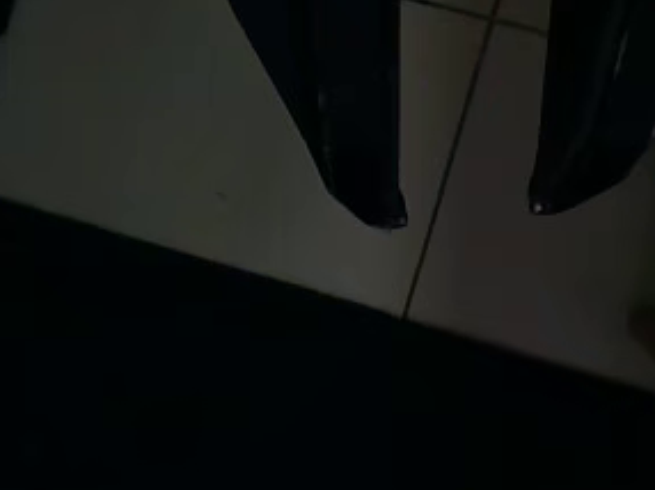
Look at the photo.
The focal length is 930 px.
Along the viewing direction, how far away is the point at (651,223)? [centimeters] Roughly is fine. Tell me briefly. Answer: Measured from the camera, the point at (651,223) is 65cm away.
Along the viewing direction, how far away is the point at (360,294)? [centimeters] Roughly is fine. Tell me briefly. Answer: Measured from the camera, the point at (360,294) is 69cm away.
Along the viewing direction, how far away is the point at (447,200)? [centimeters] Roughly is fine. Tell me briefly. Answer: Measured from the camera, the point at (447,200) is 68cm away.
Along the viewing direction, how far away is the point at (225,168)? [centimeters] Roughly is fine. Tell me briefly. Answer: Measured from the camera, the point at (225,168) is 71cm away.
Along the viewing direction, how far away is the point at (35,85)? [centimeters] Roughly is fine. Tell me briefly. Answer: Measured from the camera, the point at (35,85) is 73cm away.
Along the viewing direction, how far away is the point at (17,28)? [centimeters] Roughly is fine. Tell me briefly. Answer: Measured from the camera, the point at (17,28) is 74cm away.
